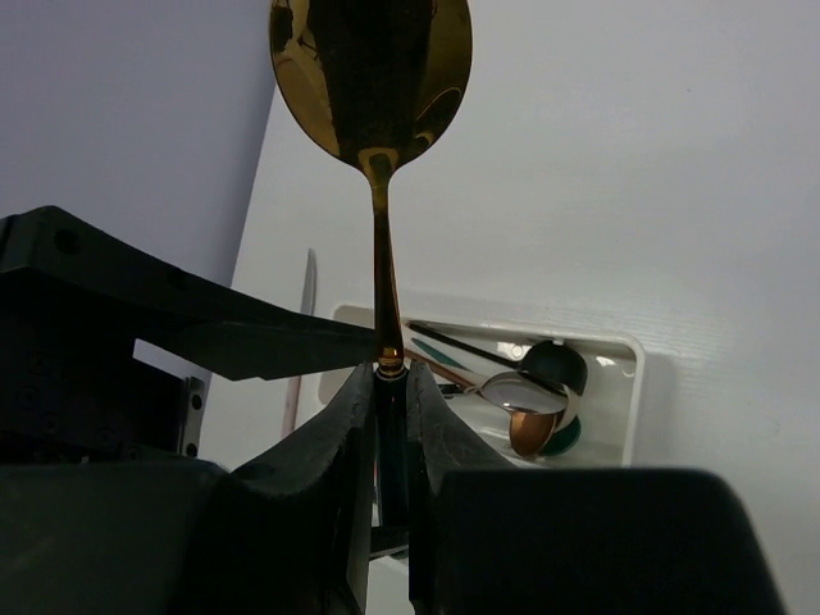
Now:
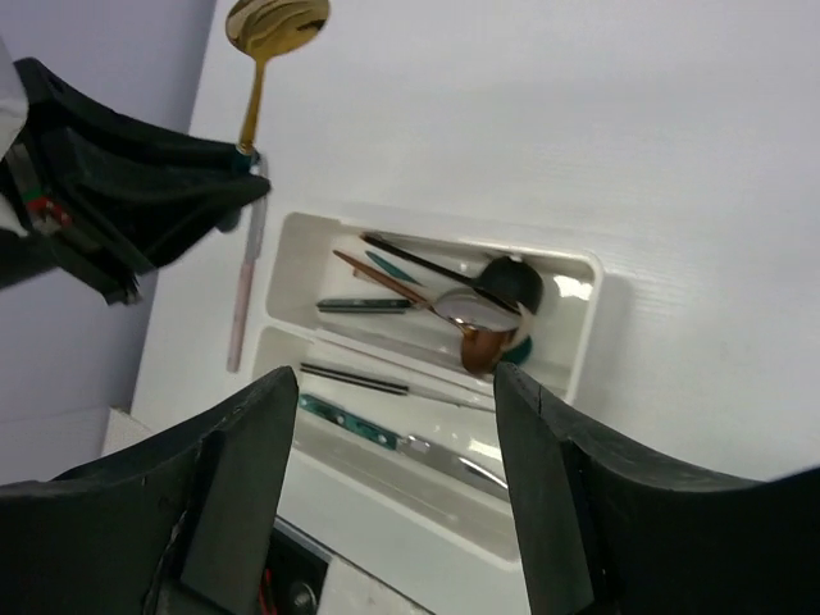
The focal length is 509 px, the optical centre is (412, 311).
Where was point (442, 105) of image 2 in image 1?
[478, 202]
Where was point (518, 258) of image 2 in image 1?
[559, 341]
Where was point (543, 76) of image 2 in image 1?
[571, 172]
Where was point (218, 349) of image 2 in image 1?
[271, 436]
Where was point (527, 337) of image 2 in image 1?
[575, 418]
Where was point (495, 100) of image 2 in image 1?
[527, 195]
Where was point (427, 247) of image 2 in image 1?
[471, 334]
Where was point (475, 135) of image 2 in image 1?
[511, 227]
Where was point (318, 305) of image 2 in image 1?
hidden
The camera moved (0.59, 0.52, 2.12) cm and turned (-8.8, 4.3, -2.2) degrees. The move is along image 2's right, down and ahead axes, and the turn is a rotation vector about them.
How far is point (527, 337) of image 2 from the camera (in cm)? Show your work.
Same point in image 1: (575, 418)
Lens distortion: small
With the camera's turn undone = (575, 418) rotated by (8.8, -4.3, 2.2) degrees = (528, 342)
Parallax in y = 342 - 337 = 5 px, too small to triangulate
Estimated depth ≈ 34.5 cm
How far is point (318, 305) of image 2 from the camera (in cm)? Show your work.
Same point in image 1: hidden, so can't triangulate
Estimated depth ≈ 46.6 cm
